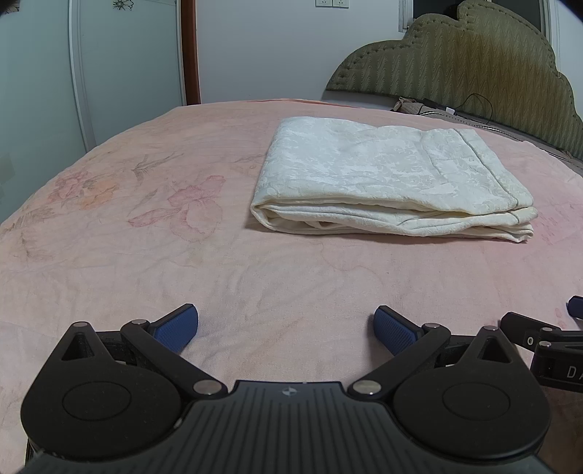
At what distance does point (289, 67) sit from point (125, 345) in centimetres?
157.4

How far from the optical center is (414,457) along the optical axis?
0.123ft

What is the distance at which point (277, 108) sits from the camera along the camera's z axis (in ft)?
1.825

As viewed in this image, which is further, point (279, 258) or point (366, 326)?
point (279, 258)

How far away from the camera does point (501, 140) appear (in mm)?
556

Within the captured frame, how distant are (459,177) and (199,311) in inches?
10.19

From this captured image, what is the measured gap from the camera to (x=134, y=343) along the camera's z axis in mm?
76

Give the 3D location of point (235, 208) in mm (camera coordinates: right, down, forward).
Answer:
(-45, -31, 221)

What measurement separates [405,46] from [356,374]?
1.570 metres

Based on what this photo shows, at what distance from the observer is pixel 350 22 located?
3.483ft

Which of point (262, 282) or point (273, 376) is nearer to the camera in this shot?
point (273, 376)

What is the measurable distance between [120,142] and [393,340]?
496 millimetres

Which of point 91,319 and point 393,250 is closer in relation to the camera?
point 91,319

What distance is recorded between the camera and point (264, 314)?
14.1cm

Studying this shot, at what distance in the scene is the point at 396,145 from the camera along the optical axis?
28.4 cm

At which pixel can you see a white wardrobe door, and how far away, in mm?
(128, 55), 795 mm

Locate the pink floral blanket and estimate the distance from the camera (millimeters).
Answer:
(146, 237), 181 millimeters

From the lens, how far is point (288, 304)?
0.482 feet

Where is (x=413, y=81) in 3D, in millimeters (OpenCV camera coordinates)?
(661, -887, 1159)
